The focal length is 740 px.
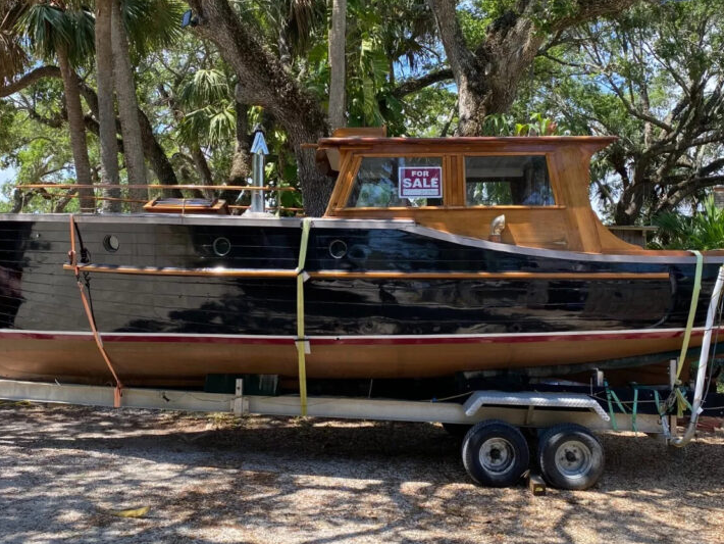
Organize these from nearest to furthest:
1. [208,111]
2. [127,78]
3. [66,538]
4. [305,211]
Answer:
[66,538], [305,211], [127,78], [208,111]

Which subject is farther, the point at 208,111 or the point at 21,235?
the point at 208,111

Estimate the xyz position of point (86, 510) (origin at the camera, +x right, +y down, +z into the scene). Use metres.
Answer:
(-1.69, 1.46, 4.65)

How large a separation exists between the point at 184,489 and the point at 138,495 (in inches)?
12.3

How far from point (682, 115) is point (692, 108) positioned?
68 centimetres

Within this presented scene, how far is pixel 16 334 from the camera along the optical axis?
589 centimetres

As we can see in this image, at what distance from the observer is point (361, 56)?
11.2 m

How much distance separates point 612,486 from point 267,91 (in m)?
5.47

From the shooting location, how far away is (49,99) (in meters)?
18.1

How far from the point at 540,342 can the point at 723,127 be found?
14.6 metres

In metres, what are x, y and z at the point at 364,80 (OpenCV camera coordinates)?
(0.04, -2.90, 11.03)

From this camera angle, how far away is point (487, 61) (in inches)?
364

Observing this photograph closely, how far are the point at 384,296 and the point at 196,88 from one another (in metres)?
10.2

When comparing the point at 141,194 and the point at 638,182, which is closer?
the point at 141,194

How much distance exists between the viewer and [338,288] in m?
5.44

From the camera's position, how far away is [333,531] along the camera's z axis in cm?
453

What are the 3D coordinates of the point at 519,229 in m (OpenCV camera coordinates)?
(1.23, -0.34, 5.77)

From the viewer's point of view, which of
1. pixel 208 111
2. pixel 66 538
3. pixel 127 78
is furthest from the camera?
pixel 208 111

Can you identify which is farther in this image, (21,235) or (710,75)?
(710,75)

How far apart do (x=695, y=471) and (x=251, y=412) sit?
3.64 meters

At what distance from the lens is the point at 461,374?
5830 millimetres

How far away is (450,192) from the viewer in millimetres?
5747

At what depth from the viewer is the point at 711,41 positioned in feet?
54.1
